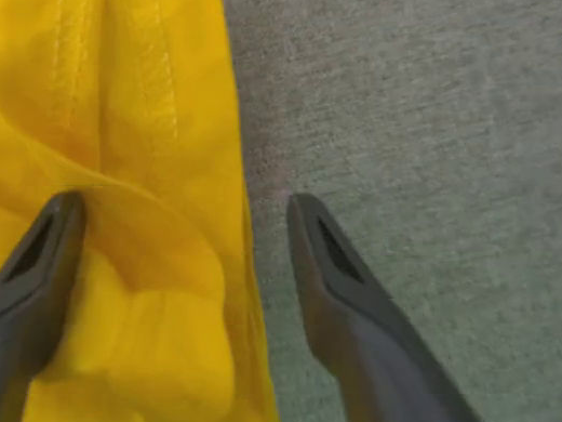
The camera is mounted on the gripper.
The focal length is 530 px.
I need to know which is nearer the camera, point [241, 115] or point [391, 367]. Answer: point [391, 367]
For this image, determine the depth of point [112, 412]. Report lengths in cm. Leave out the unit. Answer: 10.4
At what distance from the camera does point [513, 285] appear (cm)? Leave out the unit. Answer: 11.8
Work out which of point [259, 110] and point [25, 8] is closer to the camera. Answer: point [25, 8]
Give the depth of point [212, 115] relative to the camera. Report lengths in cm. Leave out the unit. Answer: 9.7
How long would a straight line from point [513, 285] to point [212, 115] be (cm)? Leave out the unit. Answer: 7.0
